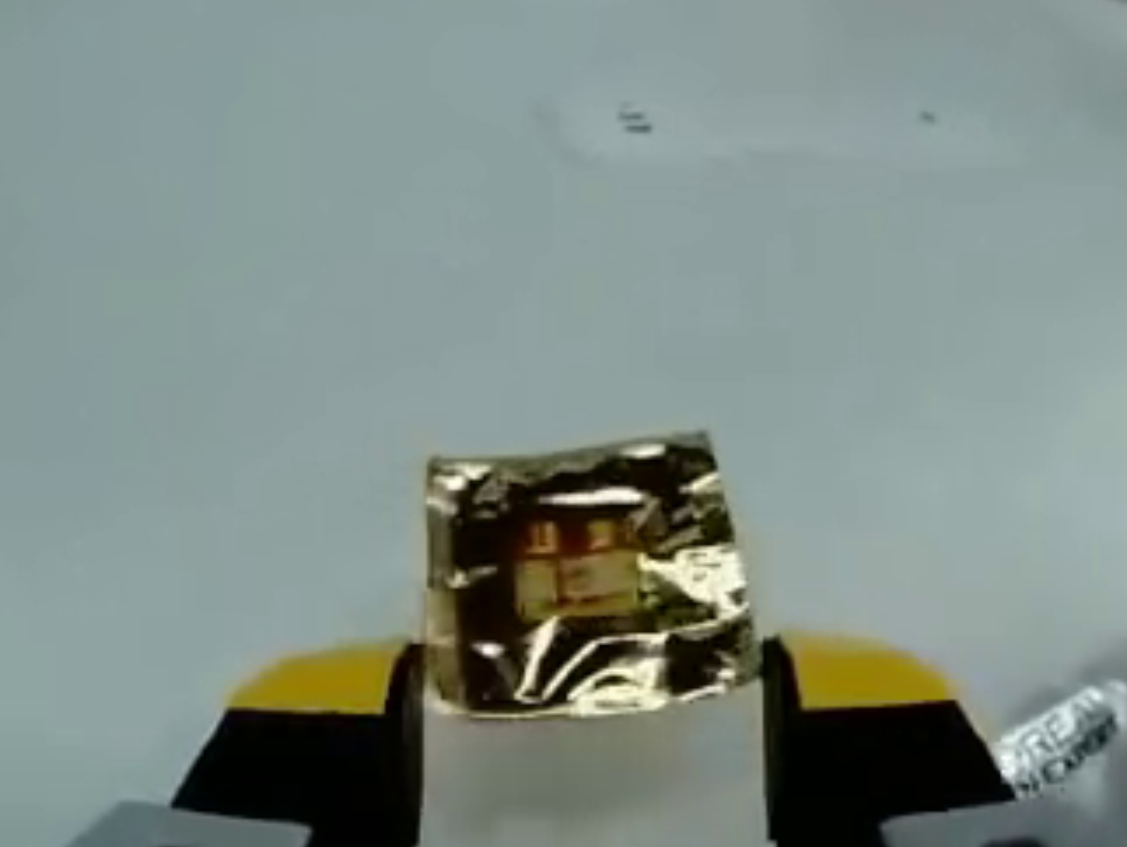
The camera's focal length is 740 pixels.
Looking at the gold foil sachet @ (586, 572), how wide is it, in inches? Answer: Something like 2.3 in.
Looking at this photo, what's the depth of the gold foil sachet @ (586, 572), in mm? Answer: It's about 133 mm away.
